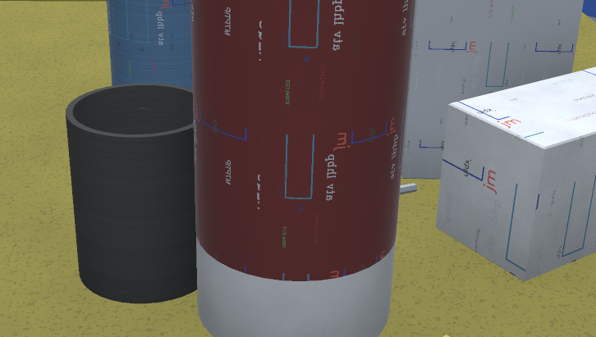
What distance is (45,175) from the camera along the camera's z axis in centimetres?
54.0

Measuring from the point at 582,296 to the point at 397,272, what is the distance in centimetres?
8.8

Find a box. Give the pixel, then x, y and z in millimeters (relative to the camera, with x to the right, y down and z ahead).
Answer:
(549,170), at (116, 1, 426)

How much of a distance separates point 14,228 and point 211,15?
0.20 meters

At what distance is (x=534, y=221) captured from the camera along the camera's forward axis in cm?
43.4

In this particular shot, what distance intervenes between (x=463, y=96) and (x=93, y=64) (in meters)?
0.32

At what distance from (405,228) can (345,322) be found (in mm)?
120

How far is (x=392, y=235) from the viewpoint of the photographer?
393mm

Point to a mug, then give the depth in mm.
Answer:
[134,191], 399 mm

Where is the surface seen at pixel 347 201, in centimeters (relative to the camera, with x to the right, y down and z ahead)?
(1.9, 1.3, 36.0)

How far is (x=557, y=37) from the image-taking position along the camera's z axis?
1.683ft

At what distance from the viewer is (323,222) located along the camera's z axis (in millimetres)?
360

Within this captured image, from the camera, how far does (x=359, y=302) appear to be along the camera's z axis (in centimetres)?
38.6

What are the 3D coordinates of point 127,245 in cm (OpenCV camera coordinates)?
(-7.5, 3.4, 41.1)

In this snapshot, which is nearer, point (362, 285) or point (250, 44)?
point (250, 44)

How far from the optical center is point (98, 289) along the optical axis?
42.8 cm

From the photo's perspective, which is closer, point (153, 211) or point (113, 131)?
point (153, 211)

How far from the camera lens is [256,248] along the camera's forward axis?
367 millimetres
